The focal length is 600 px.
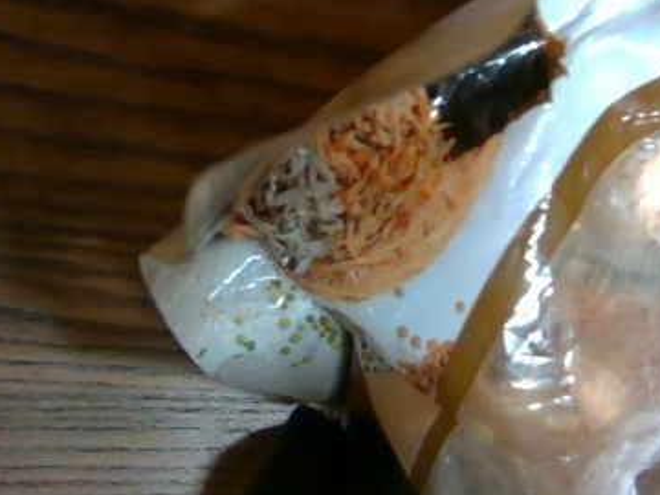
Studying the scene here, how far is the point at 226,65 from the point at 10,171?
0.032 m

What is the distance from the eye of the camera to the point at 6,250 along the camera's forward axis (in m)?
0.083

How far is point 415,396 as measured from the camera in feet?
0.307

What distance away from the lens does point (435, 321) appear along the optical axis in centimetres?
8.8

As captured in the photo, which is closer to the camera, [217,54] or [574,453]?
[217,54]

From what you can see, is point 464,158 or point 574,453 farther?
point 574,453

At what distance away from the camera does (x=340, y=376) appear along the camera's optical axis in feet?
0.312

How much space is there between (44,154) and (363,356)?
53mm

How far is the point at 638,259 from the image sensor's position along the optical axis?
0.325 feet

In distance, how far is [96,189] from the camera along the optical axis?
82 mm

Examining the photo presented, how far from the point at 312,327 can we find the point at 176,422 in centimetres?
3.2

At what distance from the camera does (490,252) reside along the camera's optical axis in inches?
3.41

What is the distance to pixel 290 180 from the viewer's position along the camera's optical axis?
0.249ft

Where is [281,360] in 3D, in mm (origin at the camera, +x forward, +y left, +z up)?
(92, 7, -17)

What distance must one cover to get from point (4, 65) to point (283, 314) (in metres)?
0.049

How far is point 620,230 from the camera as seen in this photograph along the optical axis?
0.096 meters

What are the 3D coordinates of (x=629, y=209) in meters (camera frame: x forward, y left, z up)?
(0.095, -0.048, 0.006)

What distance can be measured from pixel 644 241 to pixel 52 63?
93mm

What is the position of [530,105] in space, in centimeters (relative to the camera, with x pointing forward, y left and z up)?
(8.0, -2.7, 1.9)
